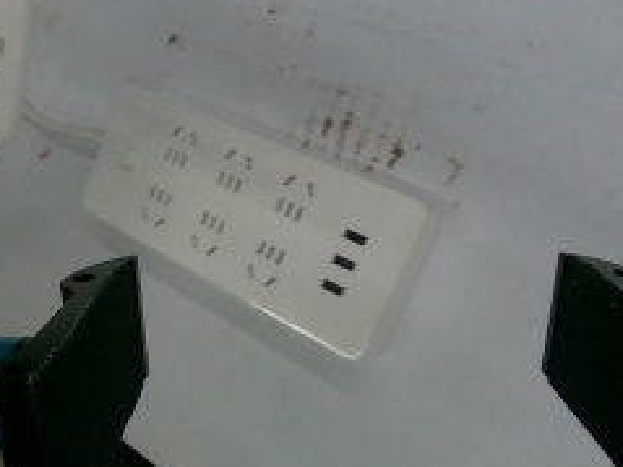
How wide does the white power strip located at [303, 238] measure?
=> I'd say 3.5 in.
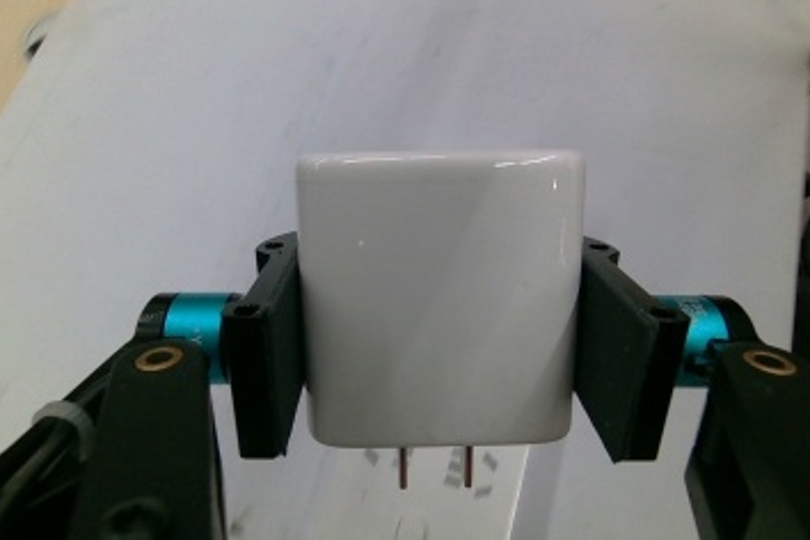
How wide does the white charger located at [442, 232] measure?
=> I'd say 1.8 in.
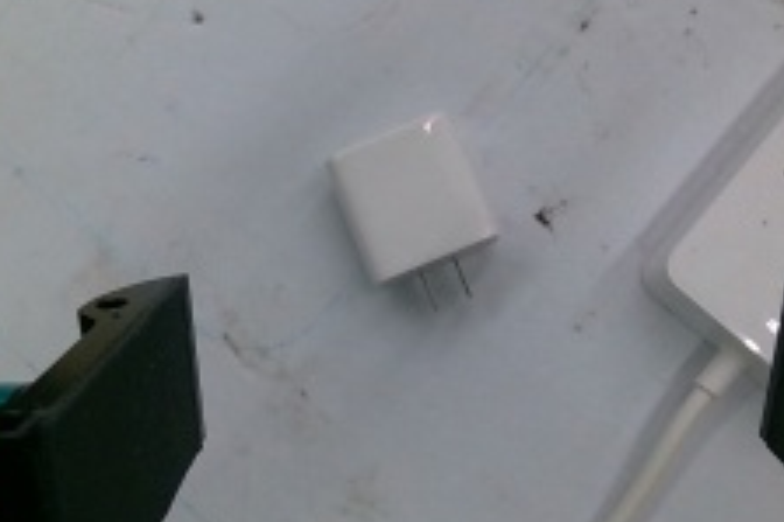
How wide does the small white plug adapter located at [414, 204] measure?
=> I'd say 1.8 in.
